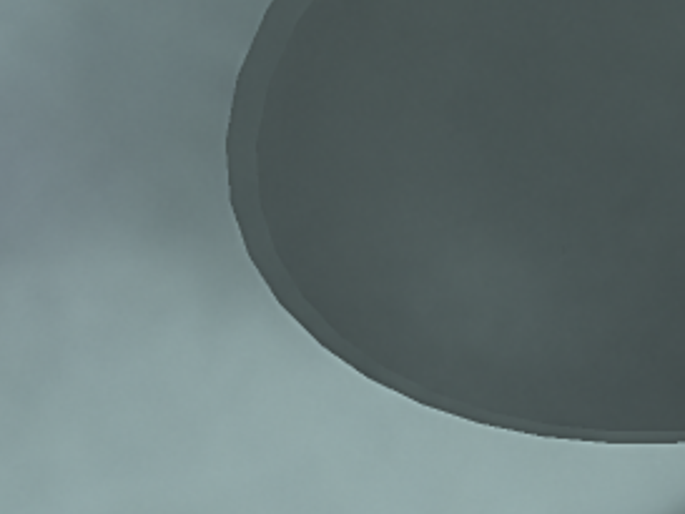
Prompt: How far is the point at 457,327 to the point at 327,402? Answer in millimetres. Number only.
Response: 47

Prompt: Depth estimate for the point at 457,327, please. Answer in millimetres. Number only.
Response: 174

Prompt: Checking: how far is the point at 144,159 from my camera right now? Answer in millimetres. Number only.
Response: 173

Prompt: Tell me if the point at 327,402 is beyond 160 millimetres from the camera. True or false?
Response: true

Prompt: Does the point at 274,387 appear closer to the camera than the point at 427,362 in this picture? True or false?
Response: false

